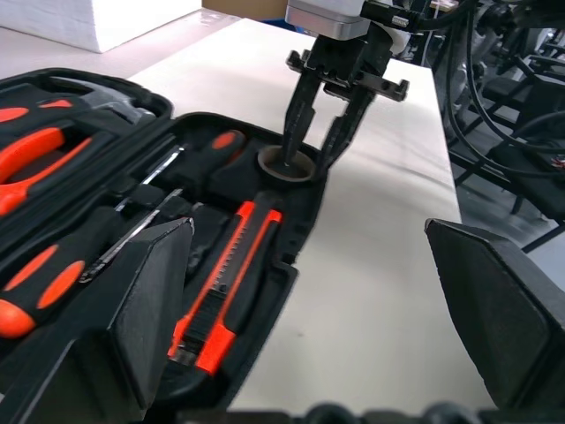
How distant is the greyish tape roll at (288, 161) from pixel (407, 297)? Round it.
13 cm.
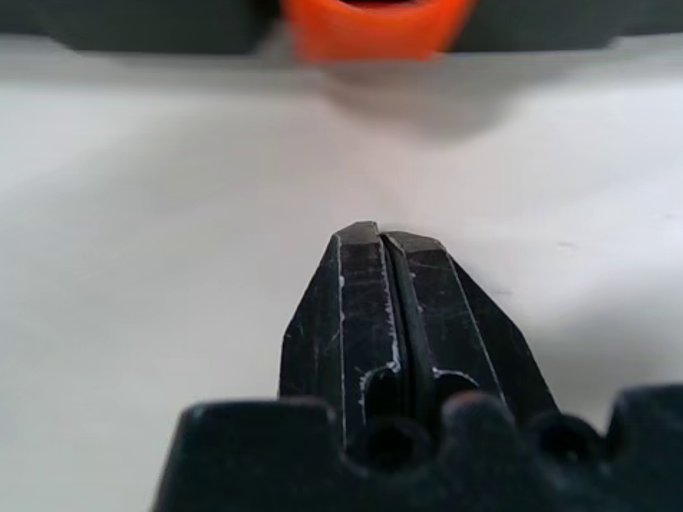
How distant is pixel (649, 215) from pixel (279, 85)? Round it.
8 cm.
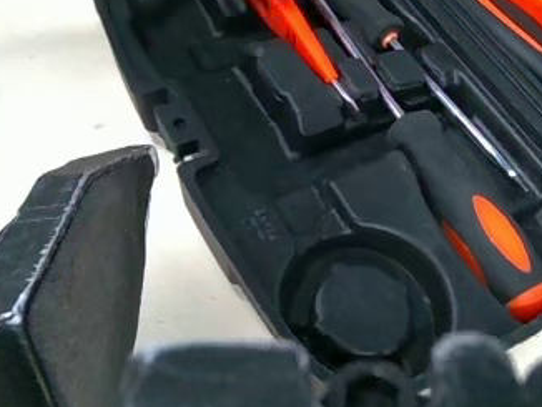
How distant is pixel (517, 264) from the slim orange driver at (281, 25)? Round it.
14 cm.
